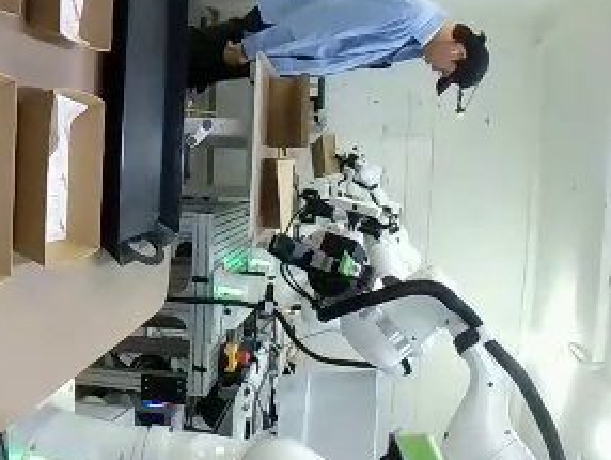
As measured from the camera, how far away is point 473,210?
5.068 meters

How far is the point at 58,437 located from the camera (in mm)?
975

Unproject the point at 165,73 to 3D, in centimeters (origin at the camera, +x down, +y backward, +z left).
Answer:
(-20.2, -97.5, 17.8)

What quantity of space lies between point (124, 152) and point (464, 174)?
4.436 m

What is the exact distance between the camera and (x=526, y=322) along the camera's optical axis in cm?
515.0

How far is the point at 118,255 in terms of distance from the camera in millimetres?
808

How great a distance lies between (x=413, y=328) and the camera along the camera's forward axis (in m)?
1.026

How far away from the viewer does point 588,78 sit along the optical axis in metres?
4.461

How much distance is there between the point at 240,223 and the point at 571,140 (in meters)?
2.695

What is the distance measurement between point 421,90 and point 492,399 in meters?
4.209

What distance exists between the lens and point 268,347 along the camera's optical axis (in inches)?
117.33

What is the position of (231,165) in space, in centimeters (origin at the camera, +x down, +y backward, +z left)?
(-23.7, -285.6, 27.0)

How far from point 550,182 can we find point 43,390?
465.5 cm

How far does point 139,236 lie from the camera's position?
2.989 ft

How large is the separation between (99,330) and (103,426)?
224 mm

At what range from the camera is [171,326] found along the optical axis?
2522 mm

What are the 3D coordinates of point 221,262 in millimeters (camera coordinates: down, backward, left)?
(112, -2673, 290)

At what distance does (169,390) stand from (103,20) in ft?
6.594
